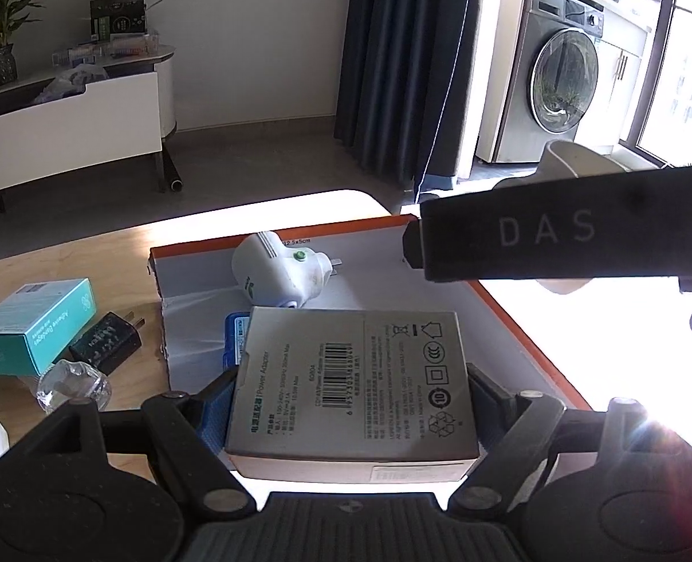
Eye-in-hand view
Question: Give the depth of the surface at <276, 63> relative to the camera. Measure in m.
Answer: 1.463 m

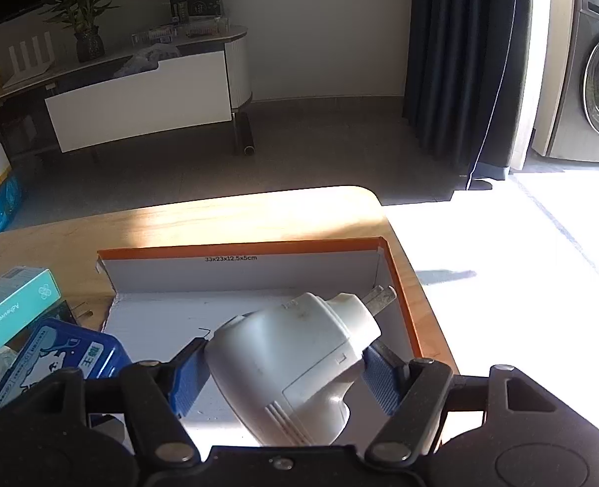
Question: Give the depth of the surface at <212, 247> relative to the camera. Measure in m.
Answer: 0.271 m

